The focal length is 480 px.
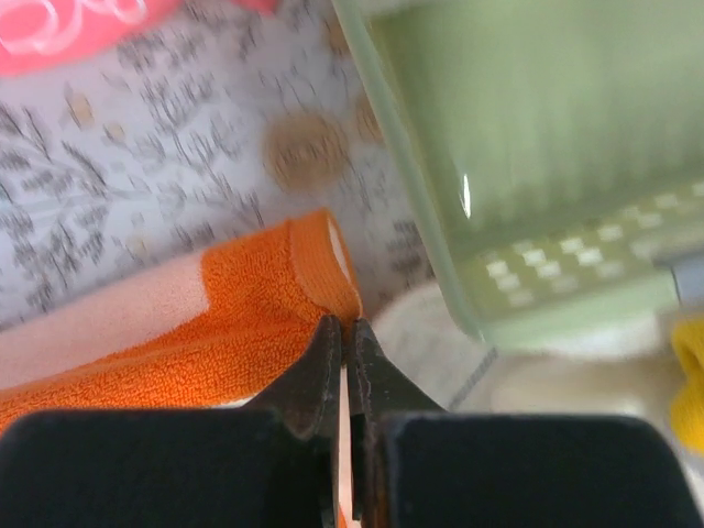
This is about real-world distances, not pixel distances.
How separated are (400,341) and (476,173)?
0.085 metres

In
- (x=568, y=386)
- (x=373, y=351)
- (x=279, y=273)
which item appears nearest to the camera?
(x=373, y=351)

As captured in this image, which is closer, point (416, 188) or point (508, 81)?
point (416, 188)

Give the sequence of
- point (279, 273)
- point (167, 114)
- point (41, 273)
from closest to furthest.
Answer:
point (279, 273) < point (167, 114) < point (41, 273)

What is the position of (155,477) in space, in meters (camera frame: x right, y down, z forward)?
(-0.013, 0.014, 0.031)

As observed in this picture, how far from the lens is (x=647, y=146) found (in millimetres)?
209

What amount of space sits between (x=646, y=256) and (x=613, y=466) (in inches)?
5.69

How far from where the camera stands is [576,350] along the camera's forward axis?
0.201 meters

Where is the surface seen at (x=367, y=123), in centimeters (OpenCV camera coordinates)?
(0.7, -6.4, 21.8)

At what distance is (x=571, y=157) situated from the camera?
0.212 meters

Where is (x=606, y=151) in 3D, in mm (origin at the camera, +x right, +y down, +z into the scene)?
(112, -50, 210)

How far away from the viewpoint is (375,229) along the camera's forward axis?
0.749 feet

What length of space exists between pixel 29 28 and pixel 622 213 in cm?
24.5

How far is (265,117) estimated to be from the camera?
22.0 centimetres

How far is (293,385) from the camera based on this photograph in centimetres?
8.9

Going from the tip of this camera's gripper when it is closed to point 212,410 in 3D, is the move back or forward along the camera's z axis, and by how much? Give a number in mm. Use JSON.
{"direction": "back", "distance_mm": 115}

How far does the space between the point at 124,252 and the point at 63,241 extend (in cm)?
3.2

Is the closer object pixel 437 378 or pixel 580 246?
pixel 580 246

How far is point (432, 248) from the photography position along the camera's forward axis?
155 mm

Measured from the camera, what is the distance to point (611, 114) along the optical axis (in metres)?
0.207

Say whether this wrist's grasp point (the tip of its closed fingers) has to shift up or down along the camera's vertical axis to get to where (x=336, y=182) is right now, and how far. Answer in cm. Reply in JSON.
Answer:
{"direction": "up", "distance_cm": 5.8}

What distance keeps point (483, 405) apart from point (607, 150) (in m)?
0.131

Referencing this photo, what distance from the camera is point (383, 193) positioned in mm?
224

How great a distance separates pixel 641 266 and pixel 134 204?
21.7 centimetres

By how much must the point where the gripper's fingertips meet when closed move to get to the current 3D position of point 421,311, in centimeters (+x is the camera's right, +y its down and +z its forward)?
(3.3, 0.2, 6.5)

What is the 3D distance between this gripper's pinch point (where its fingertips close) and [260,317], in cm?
3.0
